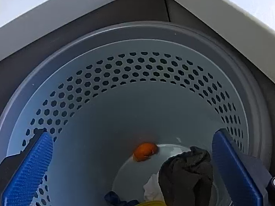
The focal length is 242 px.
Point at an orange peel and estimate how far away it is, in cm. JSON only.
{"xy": [145, 151], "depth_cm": 42.1}
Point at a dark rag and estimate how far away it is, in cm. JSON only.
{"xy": [188, 185], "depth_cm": 25.6}
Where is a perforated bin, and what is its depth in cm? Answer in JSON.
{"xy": [131, 58], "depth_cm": 29.9}
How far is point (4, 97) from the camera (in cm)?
28.9
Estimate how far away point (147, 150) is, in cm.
42.1
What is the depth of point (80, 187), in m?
0.340
